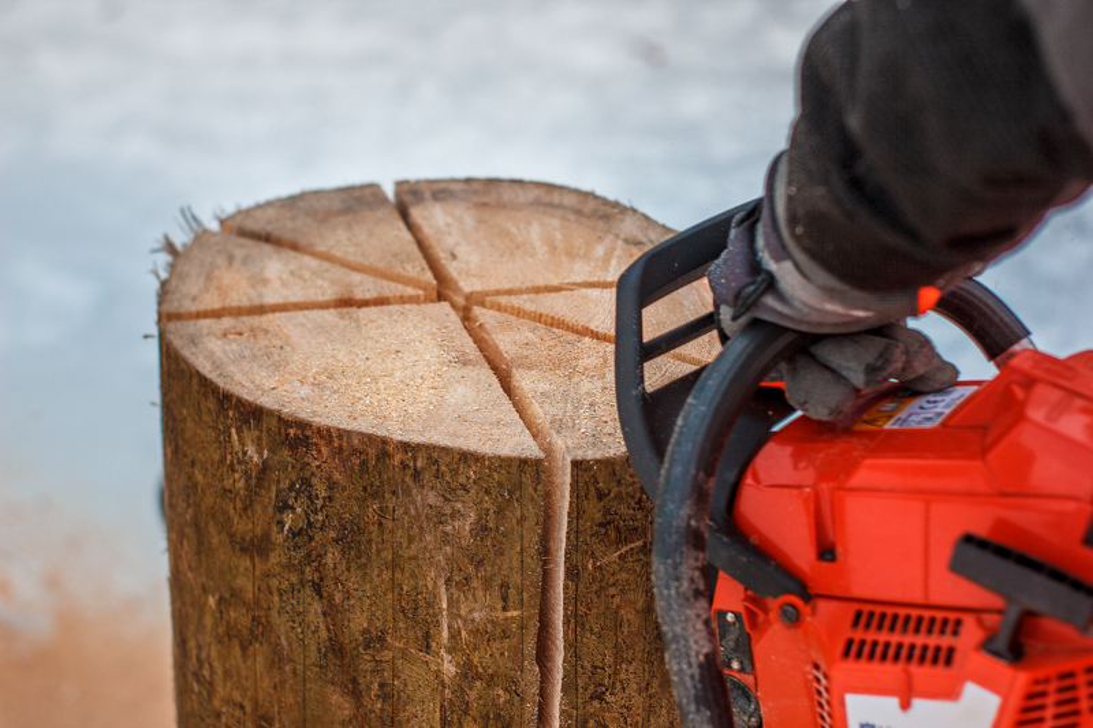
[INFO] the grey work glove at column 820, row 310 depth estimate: 56.5 cm
